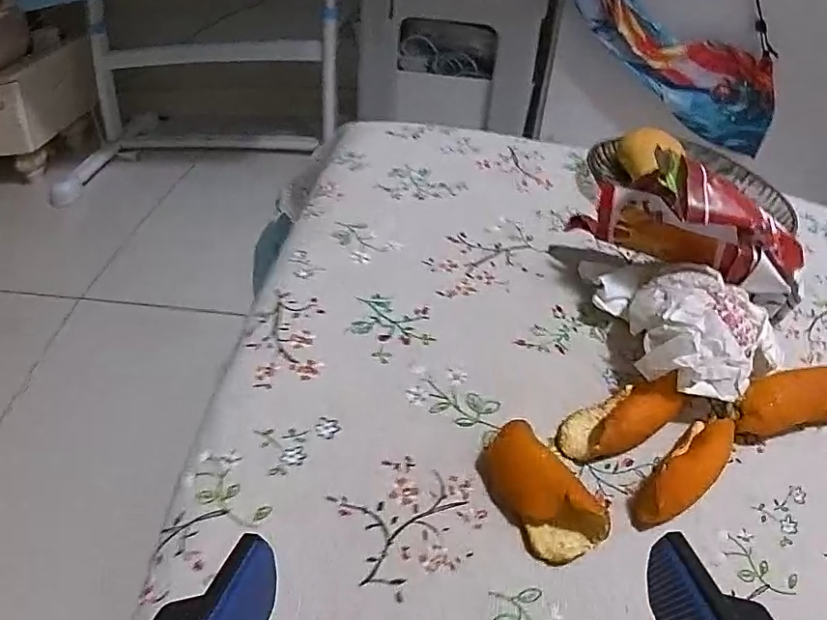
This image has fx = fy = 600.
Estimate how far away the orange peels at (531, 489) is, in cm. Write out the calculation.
Real size ≈ 5.3 cm
Edges: (485, 443), (591, 550)
Apparent size = sqrt((591 - 485)^2 + (550 - 443)^2) = 151 px
Distance from the camera = focal length * real size / apparent size = 600 * 5.3 / 151 = 21.1 cm
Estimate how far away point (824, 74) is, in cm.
94.2
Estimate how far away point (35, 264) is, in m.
0.93
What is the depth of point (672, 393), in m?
0.23
